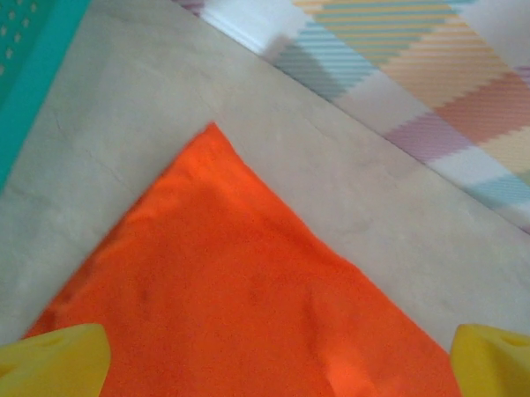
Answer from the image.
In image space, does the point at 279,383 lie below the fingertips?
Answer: Yes.
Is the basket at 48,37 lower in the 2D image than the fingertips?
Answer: No.
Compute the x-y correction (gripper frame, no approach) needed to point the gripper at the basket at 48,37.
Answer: Left 120 millimeters; up 76 millimeters.
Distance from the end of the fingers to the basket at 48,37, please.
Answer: 194 millimeters.
